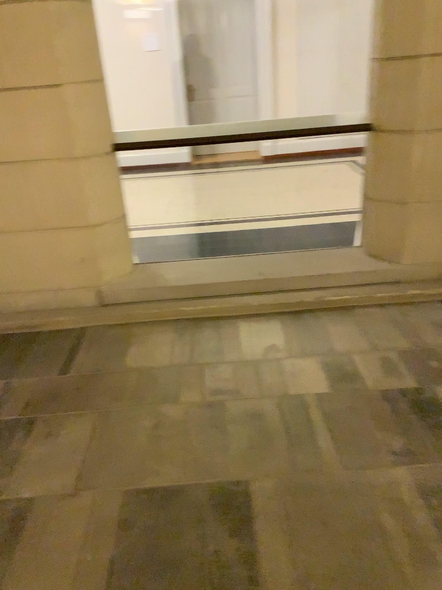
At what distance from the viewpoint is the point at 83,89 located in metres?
2.68

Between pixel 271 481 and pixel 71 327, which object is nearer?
pixel 271 481

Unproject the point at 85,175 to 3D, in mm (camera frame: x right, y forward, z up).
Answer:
(-784, 2848, 658)

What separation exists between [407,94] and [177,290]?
174 cm

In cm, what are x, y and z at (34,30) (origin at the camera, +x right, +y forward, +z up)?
(-96, 252, 133)

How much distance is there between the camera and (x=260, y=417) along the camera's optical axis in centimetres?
206

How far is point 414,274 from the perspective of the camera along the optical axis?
2969 mm

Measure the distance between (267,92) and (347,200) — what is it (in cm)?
180

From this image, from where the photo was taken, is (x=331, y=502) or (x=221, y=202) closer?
(x=331, y=502)

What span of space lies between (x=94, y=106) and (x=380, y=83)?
162 centimetres

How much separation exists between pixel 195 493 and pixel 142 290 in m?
1.58

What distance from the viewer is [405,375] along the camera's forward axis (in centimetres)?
225

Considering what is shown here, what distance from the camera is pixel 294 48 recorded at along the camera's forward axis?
9.36 ft

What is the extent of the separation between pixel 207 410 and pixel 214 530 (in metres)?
0.61

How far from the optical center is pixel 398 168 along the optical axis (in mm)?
2898

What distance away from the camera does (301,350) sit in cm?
252

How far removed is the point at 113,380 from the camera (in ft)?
7.84

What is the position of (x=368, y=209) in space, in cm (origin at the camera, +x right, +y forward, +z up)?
(95, 315, 51)

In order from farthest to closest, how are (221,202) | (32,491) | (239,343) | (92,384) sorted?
(221,202) → (239,343) → (92,384) → (32,491)

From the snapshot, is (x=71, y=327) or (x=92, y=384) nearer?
(x=92, y=384)

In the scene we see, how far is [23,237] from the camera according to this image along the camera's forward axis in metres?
2.98

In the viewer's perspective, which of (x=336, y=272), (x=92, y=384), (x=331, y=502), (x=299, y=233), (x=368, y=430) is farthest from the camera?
(x=299, y=233)

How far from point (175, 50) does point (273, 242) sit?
1748 mm
